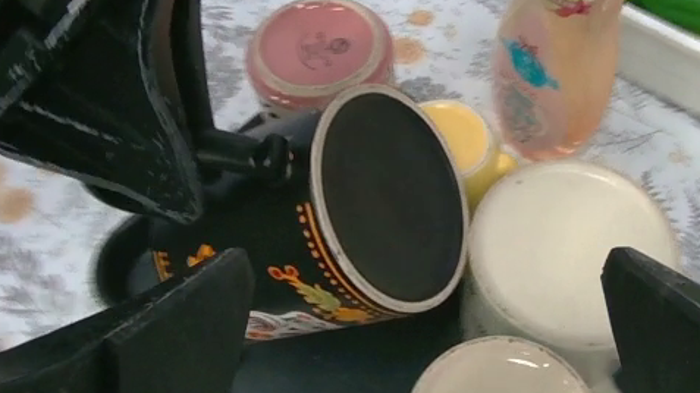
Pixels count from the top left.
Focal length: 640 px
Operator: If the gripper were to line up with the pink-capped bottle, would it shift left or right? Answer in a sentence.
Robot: In this image, the pink-capped bottle sits on the gripper's right.
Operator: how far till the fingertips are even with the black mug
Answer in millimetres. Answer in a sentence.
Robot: The approach-axis offset between the TCP and the black mug is 59 millimetres.
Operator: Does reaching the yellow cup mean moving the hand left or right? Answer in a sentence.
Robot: In this image, the yellow cup sits on the gripper's right.
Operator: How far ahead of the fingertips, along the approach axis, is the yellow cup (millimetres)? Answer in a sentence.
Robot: The forward offset of the yellow cup from the gripper's fingertips along the gripper's pointing direction is 144 millimetres.
